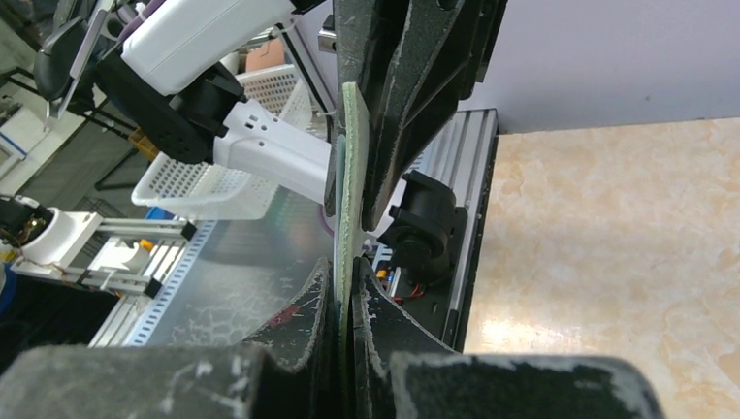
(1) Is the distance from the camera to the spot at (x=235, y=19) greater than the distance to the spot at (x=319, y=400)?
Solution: yes
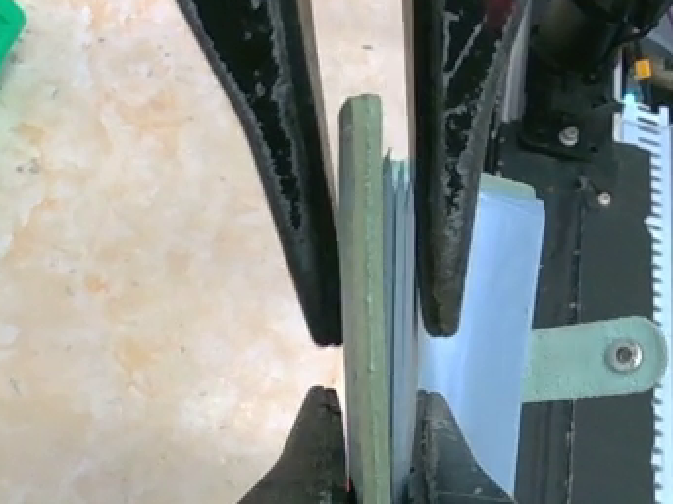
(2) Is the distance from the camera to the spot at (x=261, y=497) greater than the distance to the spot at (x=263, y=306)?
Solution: no
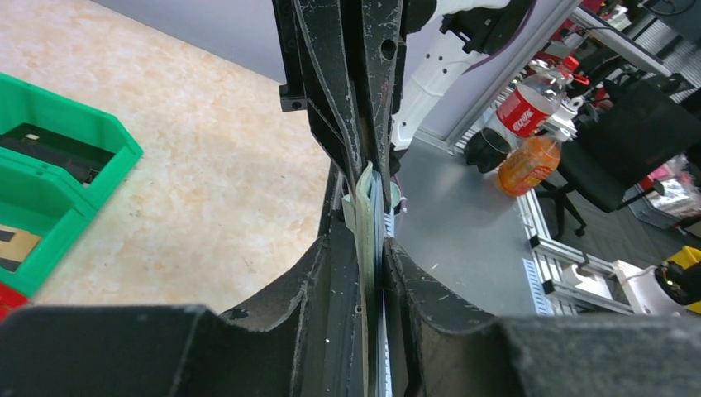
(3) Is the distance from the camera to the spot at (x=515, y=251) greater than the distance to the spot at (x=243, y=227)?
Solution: yes
